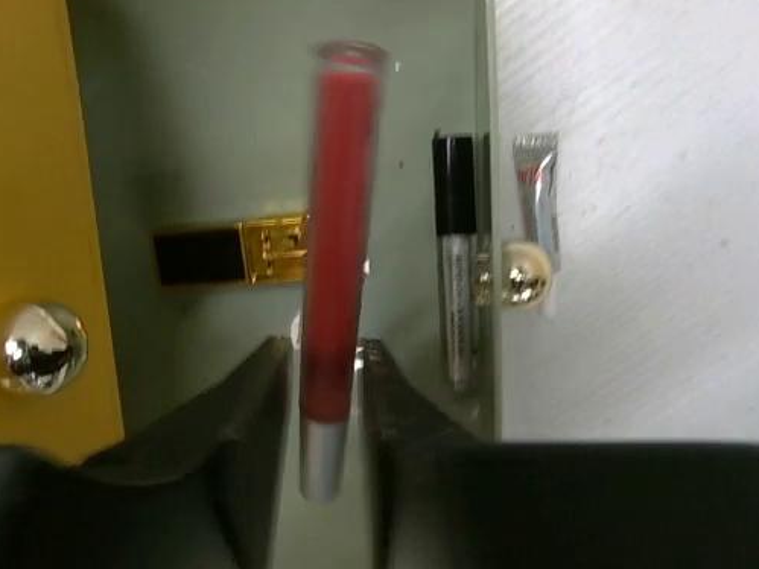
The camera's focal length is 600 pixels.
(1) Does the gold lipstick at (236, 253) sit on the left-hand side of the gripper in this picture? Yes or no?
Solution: yes
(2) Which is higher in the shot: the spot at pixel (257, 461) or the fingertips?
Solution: In the shot, the fingertips appear higher than the spot at pixel (257, 461).
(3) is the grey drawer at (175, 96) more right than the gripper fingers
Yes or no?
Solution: no
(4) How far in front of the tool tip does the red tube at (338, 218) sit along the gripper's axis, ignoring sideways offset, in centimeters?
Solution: Around 0.7cm to go.
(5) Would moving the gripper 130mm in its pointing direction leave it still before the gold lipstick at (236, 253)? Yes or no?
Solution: no
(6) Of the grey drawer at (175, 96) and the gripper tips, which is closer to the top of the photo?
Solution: The grey drawer at (175, 96) is closer to the top edge than the gripper tips.
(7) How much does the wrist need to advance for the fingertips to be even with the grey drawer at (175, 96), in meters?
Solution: 0.107m more.
